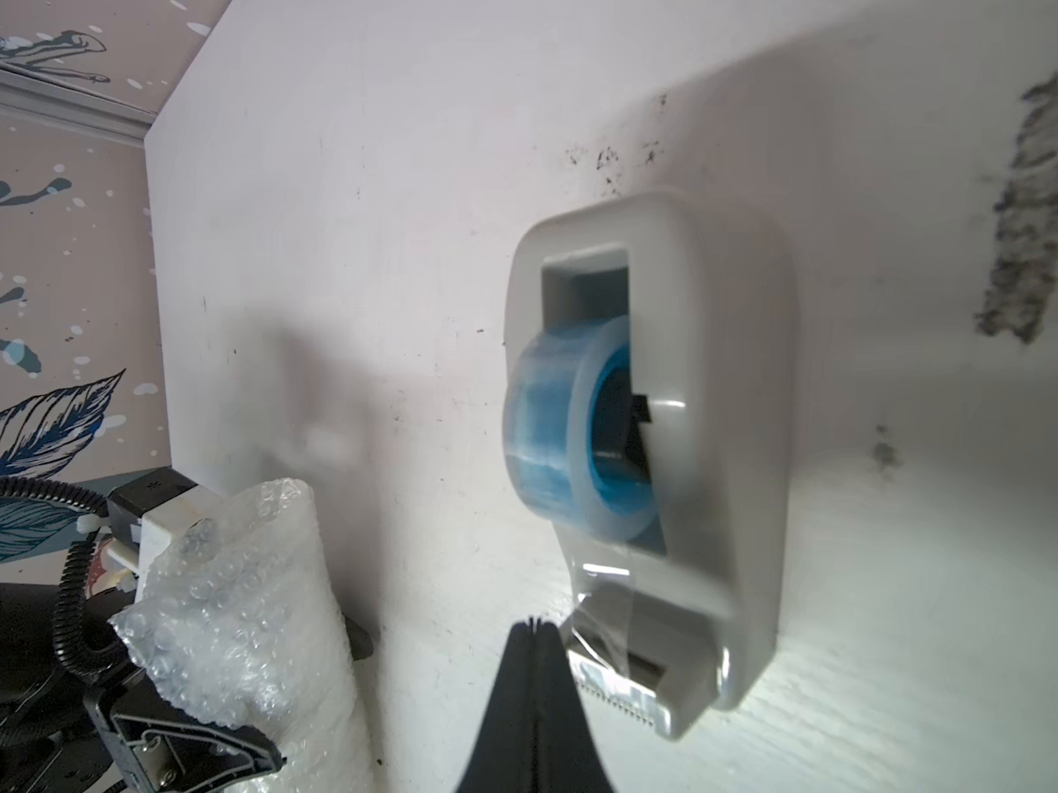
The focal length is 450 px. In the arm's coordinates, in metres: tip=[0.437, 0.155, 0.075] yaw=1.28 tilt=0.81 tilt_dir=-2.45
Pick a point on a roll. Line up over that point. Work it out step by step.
Roll: at (231, 603)
Spot straight below the gripper: (616, 590)
Offset right in the image: about -0.154 m
Offset up in the image: about -0.038 m
Image right, in the arm's axes = (cos(yaw), sin(yaw)) = (cos(1.28), sin(1.28)) = (0.287, 0.958)
Image up, in the arm's axes = (-sin(yaw), cos(yaw)) = (-0.958, 0.287)
Move = offset right * image right + offset up * image up = -0.154 * (0.287, 0.958) + (-0.038) * (-0.958, 0.287) = (-0.008, -0.158) m
New position = tip + move = (0.437, 0.155) + (-0.008, -0.158) = (0.429, -0.003) m
Length of the move = sqrt((-0.008)^2 + (-0.158)^2) = 0.158 m
Lined up before moving (within 0.02 m)? 0.158 >= 0.02, so no
